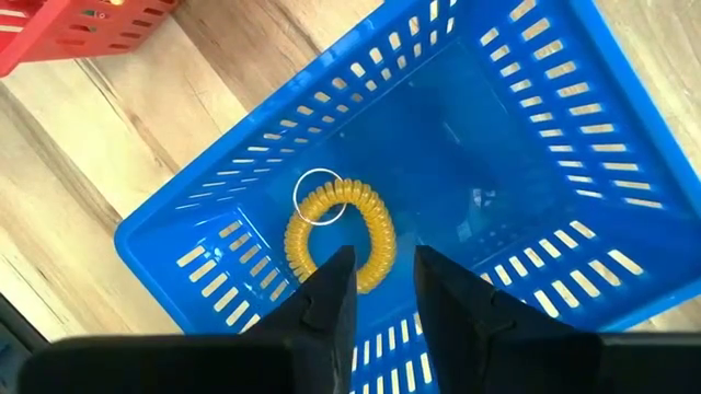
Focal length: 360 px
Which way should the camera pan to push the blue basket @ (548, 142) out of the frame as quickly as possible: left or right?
left
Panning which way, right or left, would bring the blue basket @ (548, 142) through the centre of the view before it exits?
right
